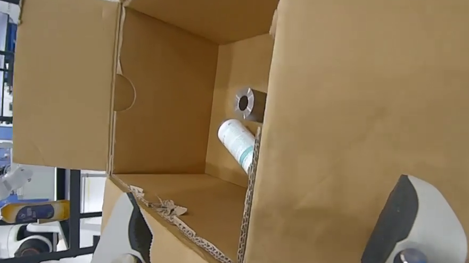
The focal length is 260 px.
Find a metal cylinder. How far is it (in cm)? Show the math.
Location: (249, 103)
Edges: (247, 120), (252, 89)
Apparent size = √((252 - 247)² + (120 - 89)²) = 31 px
Actual size ≈ 3.8 cm
Distance = focal length × actual size / apparent size = 260 × 3.8 / 31 = 31.9 cm
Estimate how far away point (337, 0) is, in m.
0.125
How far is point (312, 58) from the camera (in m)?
0.130
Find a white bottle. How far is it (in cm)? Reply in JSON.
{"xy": [239, 142], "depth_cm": 33.5}
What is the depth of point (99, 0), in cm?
31.4
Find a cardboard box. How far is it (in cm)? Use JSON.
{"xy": [388, 70], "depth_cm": 12.9}
